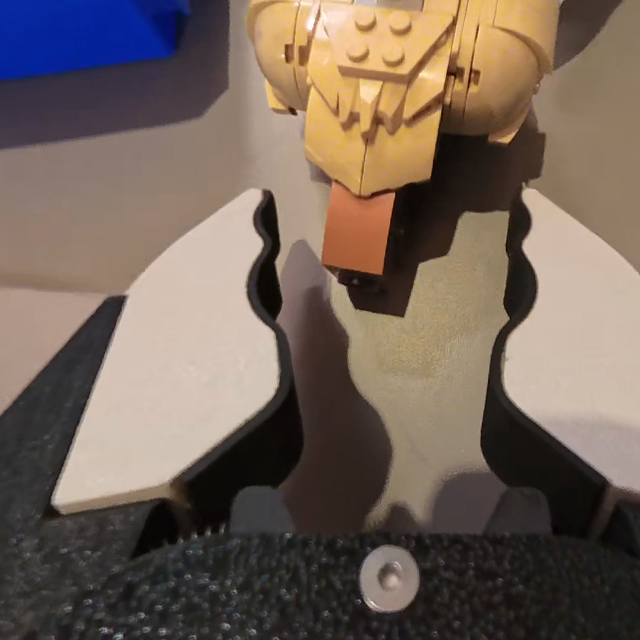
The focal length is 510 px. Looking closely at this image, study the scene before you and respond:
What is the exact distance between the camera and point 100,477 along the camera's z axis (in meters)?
0.071

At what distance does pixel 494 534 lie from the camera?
58 millimetres

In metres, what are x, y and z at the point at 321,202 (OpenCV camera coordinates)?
(0.001, -0.041, 0.169)

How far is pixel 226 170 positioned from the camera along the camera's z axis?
0.179 metres

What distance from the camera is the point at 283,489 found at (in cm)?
15.8

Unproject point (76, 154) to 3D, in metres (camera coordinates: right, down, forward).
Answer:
(-0.088, -0.064, 0.194)

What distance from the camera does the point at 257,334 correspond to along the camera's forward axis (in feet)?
0.280

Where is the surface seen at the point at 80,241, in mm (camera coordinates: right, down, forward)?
(-81, -30, 188)

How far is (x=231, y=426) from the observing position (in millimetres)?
73

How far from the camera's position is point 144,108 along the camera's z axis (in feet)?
0.628

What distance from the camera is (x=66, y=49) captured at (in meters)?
0.185

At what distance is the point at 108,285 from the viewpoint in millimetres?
182
